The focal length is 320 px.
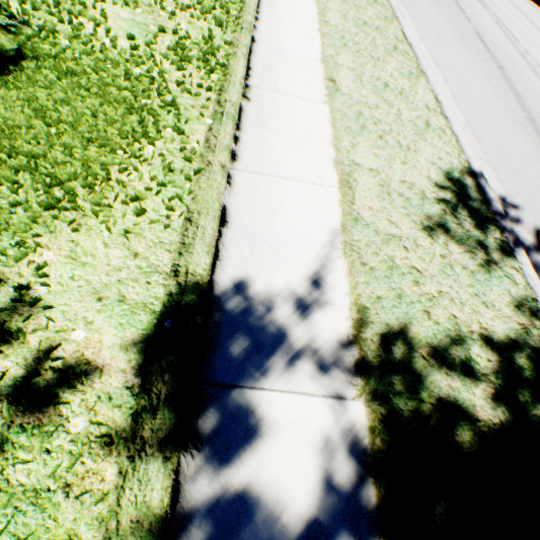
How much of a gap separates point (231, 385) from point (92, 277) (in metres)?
1.36

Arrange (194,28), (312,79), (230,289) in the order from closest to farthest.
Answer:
1. (230,289)
2. (312,79)
3. (194,28)

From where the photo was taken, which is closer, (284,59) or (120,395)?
(120,395)

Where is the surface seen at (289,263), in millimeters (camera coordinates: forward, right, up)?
(2814, 166, 45)

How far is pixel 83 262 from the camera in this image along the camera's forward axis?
8.32 feet

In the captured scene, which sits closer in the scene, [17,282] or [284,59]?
[17,282]

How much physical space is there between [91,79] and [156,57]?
3.77ft

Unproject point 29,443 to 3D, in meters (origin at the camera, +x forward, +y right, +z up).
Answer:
(1.78, -1.36, -0.99)

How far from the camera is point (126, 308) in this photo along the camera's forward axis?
2380 mm

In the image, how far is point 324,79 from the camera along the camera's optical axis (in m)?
5.10

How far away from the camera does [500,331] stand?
2824mm

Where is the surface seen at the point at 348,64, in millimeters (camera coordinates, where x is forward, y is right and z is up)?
(5605, 1297, 3405)

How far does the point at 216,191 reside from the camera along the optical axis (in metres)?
3.15

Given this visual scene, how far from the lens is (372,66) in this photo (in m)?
5.77

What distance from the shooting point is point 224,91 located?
4.36 metres

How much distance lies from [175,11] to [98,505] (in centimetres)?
671

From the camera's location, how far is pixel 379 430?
2.11 m

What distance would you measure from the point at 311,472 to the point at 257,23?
677 centimetres

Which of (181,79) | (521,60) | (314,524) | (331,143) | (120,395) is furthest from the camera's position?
(521,60)

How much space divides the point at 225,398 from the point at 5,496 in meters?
1.20

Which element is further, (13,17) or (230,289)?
(13,17)

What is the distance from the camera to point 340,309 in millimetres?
2637

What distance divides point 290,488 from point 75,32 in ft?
19.0
